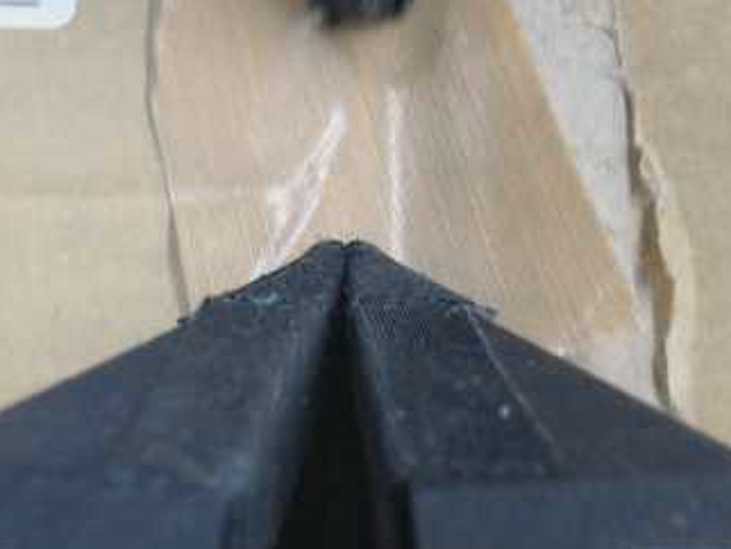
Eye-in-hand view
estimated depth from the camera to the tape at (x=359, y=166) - 151 millimeters.
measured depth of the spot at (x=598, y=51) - 158 millimeters.
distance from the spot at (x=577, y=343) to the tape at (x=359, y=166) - 30 millimeters.
